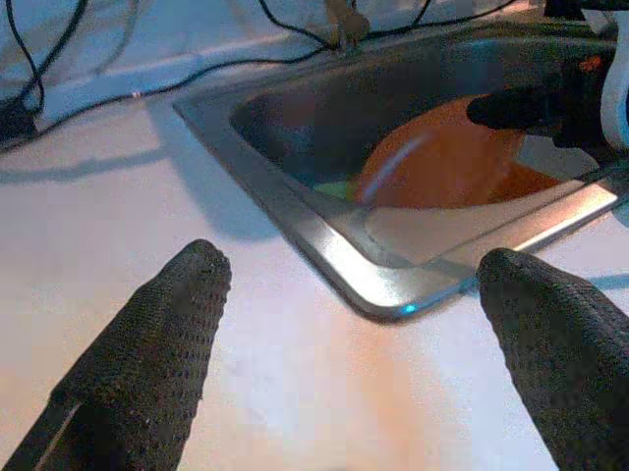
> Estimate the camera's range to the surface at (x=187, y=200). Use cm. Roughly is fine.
Approximately 27 centimetres.
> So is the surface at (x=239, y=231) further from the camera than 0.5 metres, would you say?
Nope.
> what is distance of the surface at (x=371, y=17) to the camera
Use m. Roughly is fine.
0.56 metres from the camera.
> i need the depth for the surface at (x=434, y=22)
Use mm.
That's 603 millimetres.
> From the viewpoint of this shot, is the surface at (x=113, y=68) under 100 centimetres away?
Yep.
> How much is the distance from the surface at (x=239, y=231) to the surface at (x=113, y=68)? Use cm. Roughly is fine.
Just about 37 centimetres.
